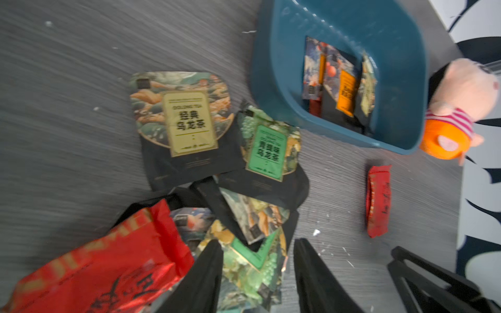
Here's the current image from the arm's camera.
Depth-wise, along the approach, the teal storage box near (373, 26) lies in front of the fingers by 21.6 centimeters.
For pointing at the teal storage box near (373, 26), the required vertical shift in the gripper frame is up.
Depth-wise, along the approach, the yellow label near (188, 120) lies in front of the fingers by 8.0 centimeters.
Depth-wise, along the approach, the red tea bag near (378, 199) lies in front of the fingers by 14.9 centimeters.
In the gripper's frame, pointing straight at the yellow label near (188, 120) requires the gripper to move up.
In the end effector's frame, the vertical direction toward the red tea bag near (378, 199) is down.
